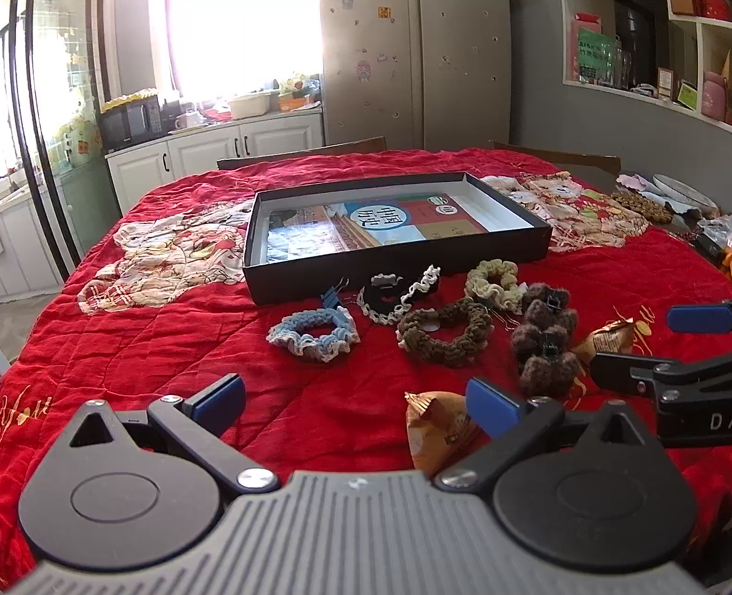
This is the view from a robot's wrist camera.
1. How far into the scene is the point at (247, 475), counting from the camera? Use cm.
About 6.1cm.
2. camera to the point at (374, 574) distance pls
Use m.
About 0.038m.
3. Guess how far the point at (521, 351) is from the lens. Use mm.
About 230mm.
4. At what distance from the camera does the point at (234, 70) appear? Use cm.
About 184.6cm.
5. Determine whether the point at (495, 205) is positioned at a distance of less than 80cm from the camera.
Yes.
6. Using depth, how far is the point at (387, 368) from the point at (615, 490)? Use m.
About 0.199m.
